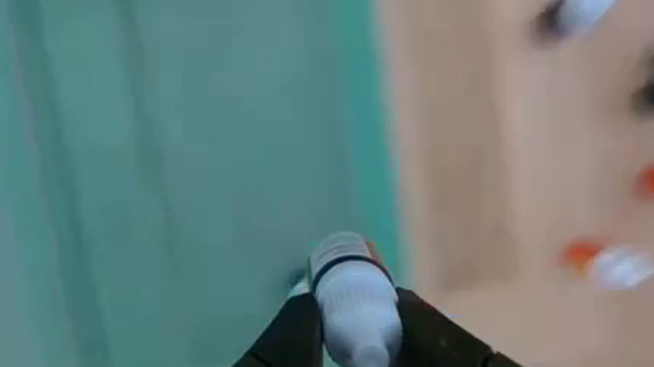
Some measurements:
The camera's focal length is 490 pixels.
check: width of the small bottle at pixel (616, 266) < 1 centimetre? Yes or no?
No.
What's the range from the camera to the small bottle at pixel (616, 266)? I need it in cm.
Approximately 25.8 centimetres.
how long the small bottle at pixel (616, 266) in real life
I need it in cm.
Approximately 5.2 centimetres.
